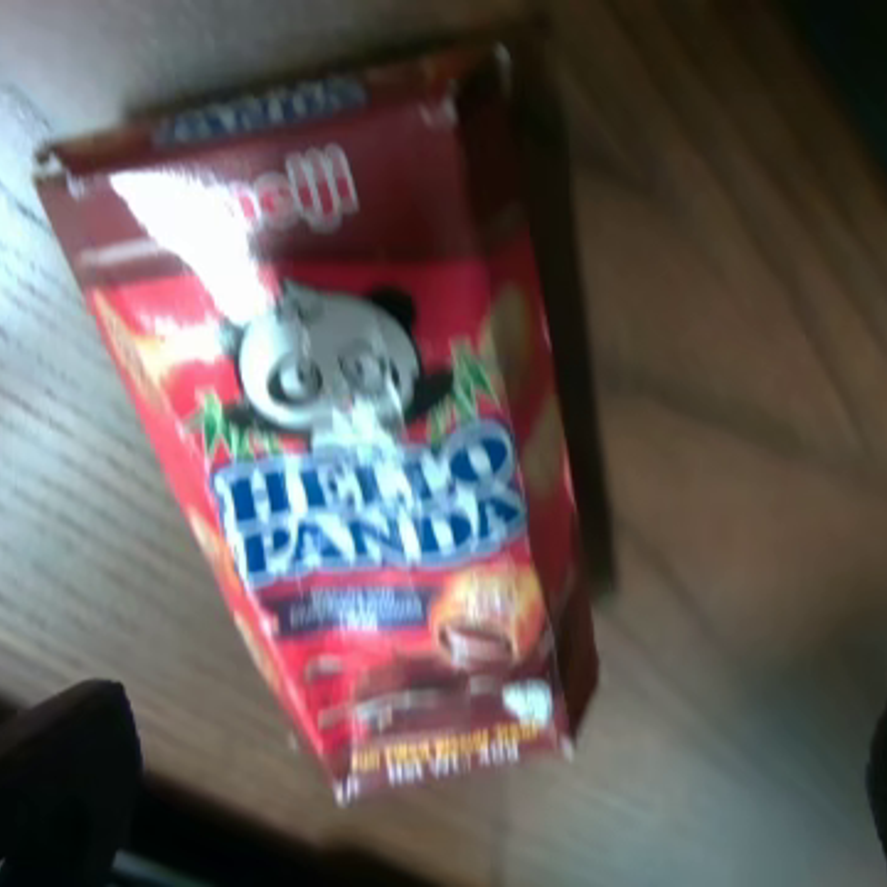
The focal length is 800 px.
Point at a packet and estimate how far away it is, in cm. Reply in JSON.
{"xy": [289, 222], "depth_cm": 11.9}
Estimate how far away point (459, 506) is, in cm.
14.7
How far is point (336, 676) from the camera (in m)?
0.168
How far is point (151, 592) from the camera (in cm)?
19.6
